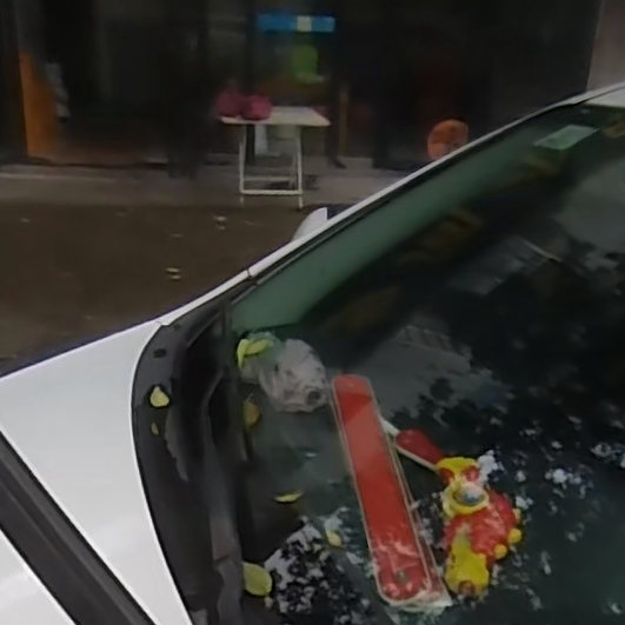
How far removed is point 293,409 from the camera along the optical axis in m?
1.024

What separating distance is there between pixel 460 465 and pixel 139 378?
55.6 cm

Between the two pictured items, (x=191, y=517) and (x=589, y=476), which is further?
(x=589, y=476)

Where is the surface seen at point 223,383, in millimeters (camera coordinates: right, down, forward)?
(-124, 98, 1023)

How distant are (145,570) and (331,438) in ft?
1.026

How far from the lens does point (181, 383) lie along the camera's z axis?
1.172 metres

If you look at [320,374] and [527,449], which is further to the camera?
[527,449]

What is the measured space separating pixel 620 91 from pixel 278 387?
820 mm

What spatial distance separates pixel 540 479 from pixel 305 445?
72.65 inches

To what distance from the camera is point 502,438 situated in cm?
266.8

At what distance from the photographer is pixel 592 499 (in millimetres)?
2446

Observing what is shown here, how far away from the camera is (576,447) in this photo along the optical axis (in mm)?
2620

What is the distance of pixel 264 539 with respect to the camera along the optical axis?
85.1 cm

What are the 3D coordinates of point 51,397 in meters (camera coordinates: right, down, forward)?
(-0.388, 0.126, 1.091)

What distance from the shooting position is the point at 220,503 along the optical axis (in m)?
0.816

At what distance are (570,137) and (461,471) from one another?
0.671m

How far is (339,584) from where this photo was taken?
71.6 centimetres

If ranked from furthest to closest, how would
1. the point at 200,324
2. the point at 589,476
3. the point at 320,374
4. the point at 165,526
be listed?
the point at 589,476 > the point at 200,324 > the point at 320,374 > the point at 165,526

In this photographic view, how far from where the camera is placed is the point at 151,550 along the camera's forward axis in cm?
78.0

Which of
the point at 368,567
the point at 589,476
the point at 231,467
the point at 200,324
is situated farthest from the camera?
the point at 589,476

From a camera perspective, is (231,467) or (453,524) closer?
(453,524)

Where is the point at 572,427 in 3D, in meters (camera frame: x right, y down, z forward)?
(0.910, 0.404, 2.627)

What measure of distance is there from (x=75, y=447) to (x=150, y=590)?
0.917 ft
